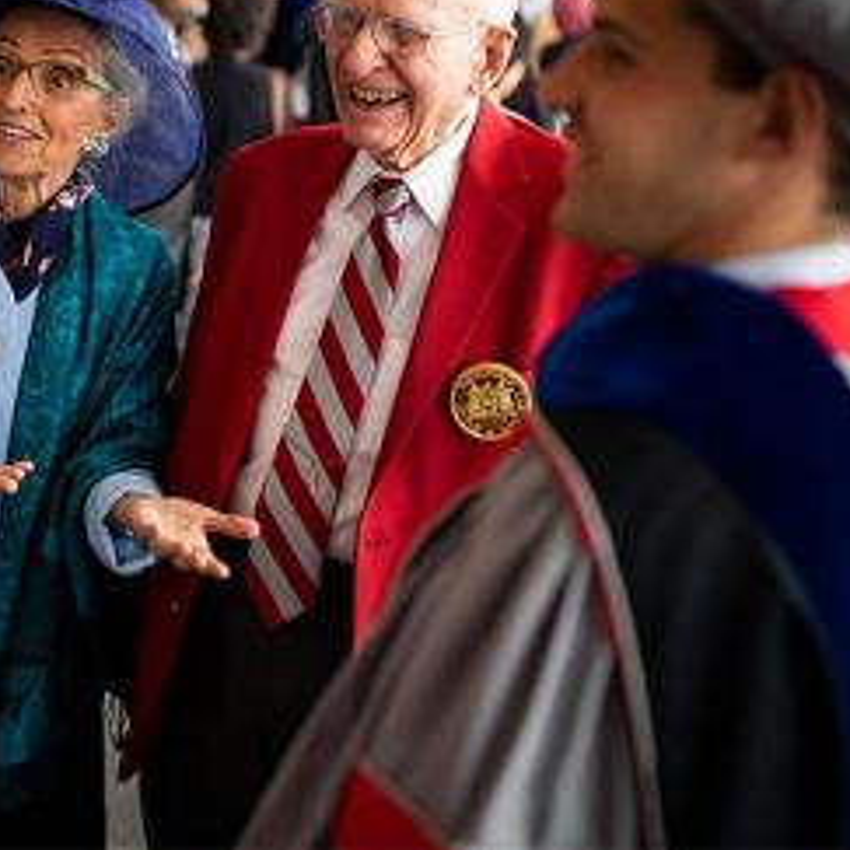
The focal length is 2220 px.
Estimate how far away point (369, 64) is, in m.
2.407
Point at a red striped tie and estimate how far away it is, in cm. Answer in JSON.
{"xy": [323, 421], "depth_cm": 241.6}
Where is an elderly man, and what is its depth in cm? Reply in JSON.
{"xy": [348, 358], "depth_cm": 241.2}
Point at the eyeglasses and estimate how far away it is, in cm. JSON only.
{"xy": [379, 29], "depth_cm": 242.6}
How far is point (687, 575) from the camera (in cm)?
168.6
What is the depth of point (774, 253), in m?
1.757
